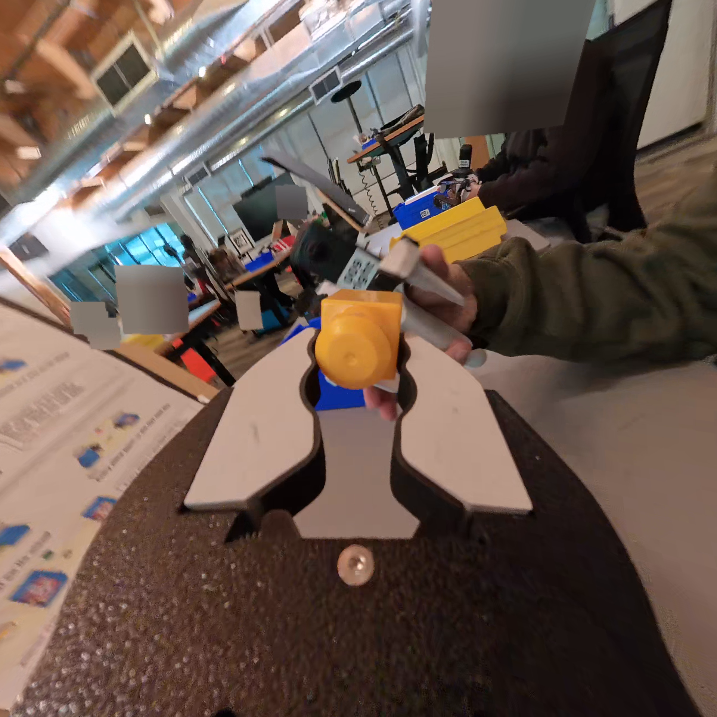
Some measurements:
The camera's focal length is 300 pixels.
Which is at a greater distance from the camera, the yellow bin @ column 454, row 232 or the olive sleeve @ column 582, row 295? The yellow bin
Verify: point column 331, row 173 has smaller depth from the camera than point column 85, row 403. No
Please verify whether the lens is less than 14 centimetres from the printed sheet @ column 58, row 446. No
Who's farther from the camera here, point column 335, row 357 or the white label @ column 359, row 267? The white label @ column 359, row 267
What's the distance from my viewpoint to point column 525, row 266? A rough figure will do. Approximately 31 centimetres
From the camera, how far is point column 96, row 400? A rough figure will do. Approximately 35 centimetres
Estimate the real-world distance between the printed sheet @ column 58, row 446 and the yellow bin @ column 454, row 232. A rough figure will do. Approximately 83 centimetres
If I'm looking through this camera, how far away is point column 497, row 495? A rough figure will do. Approximately 6 centimetres
